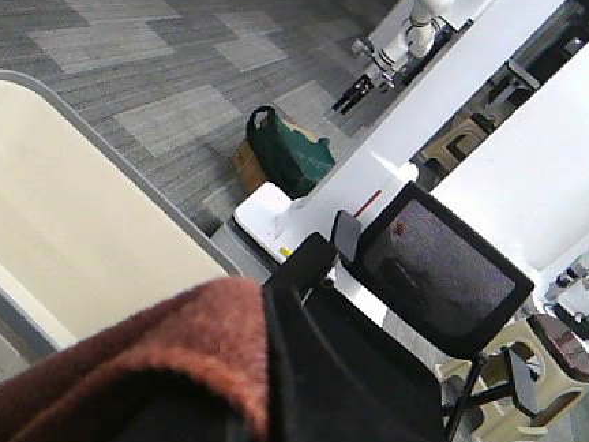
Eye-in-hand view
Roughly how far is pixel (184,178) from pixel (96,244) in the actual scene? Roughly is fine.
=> 2.0 m
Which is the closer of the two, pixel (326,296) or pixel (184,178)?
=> pixel (326,296)
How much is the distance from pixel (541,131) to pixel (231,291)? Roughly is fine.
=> 3.0 m
